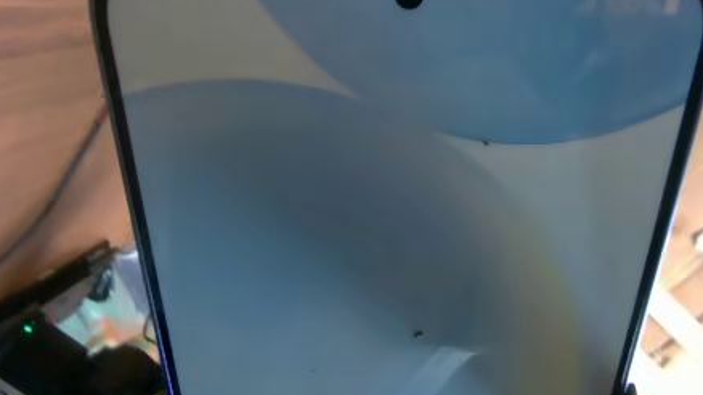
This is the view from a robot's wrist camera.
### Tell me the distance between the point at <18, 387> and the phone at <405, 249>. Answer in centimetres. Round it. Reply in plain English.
Somewhere around 56 cm.

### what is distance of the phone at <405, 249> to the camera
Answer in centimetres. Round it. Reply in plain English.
That's 7 cm.

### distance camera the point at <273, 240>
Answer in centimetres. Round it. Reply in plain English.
About 7 cm.

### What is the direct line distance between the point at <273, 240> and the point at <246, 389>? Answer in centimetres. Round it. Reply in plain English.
Roughly 3 cm in a straight line.

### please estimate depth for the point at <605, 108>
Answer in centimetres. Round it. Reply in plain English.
I'd estimate 6 cm.

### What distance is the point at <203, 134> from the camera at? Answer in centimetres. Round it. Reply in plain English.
Estimated at 7 cm.

